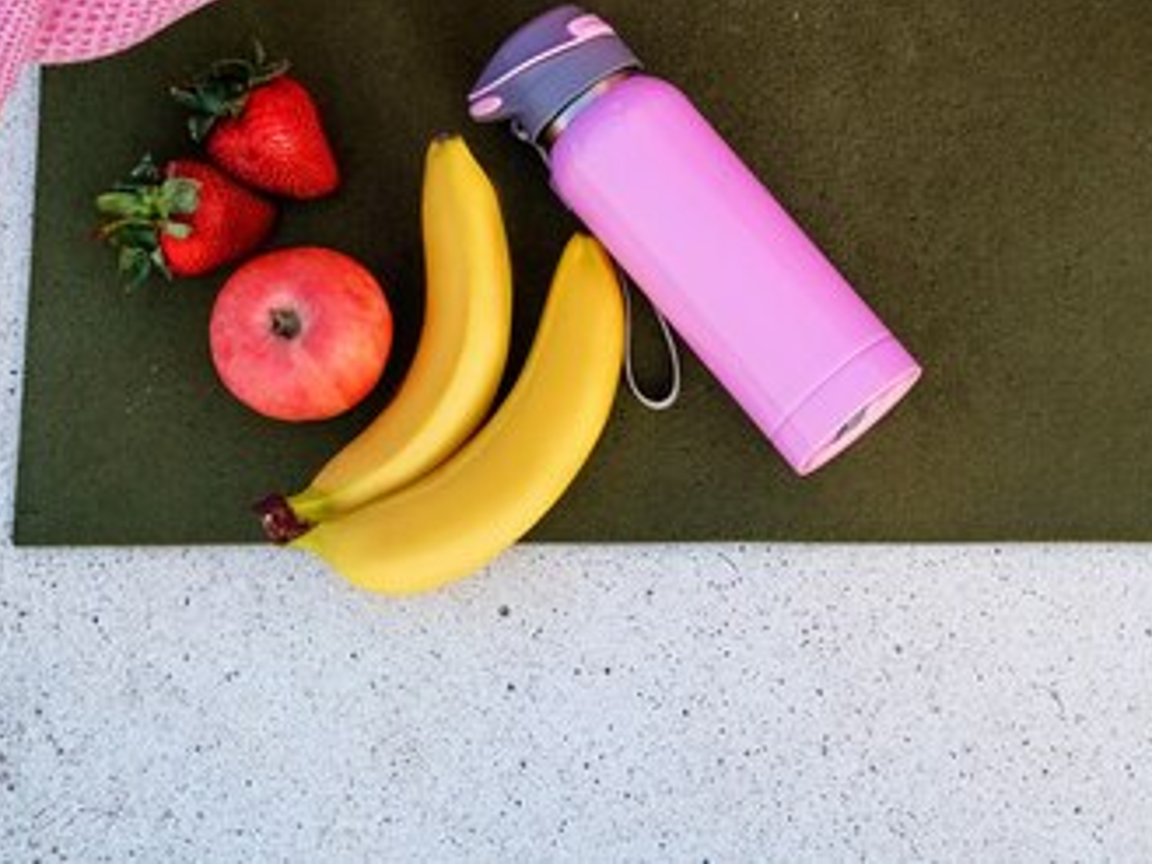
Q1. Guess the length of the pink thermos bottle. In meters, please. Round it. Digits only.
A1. 0.2

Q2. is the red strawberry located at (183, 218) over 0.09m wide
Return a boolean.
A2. false

